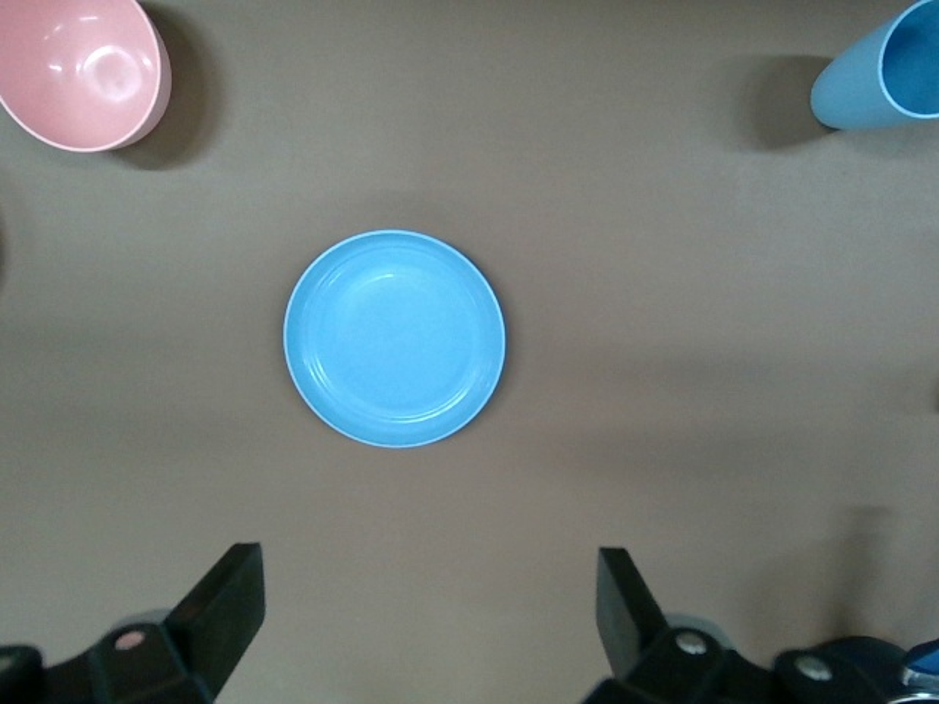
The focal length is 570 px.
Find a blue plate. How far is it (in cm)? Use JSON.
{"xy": [392, 323], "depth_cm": 52.3}
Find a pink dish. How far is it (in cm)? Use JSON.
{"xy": [82, 62], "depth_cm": 47.6}
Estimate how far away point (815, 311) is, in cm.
52.2
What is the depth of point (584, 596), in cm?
58.4
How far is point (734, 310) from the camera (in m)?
0.522
